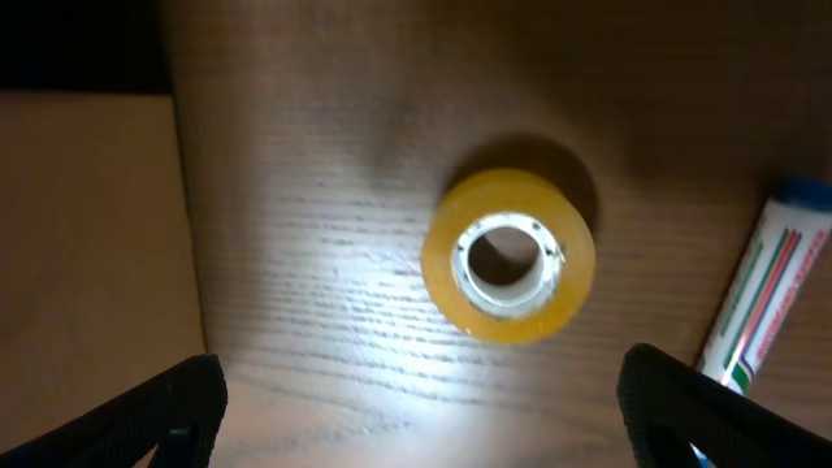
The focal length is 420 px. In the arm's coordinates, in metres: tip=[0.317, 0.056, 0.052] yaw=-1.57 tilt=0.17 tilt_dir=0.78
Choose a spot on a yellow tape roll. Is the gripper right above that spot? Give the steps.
Yellow tape roll: at (501, 199)
Going straight down, the gripper lands at: (430, 294)
Gap right in the picture ~ 0.020 m
Gap up in the picture ~ 0.034 m
Picture right, in the arm's axes = (cos(yaw), sin(yaw)) = (cos(-1.57), sin(-1.57)) = (0.001, -1.000)
Picture up, in the arm's axes = (-sin(yaw), cos(yaw)) = (1.000, 0.001)
Move = gap right * picture right + gap up * picture up = 0.020 * (0.001, -1.000) + 0.034 * (1.000, 0.001) = (0.034, -0.020) m
Target = tip + move = (0.317, 0.056) + (0.034, -0.020) = (0.351, 0.036) m
Distance to move = sqrt(0.034**2 + (-0.020)**2) = 0.039 m
Lined up (within 0.02 m)? 0.039 >= 0.02, so no
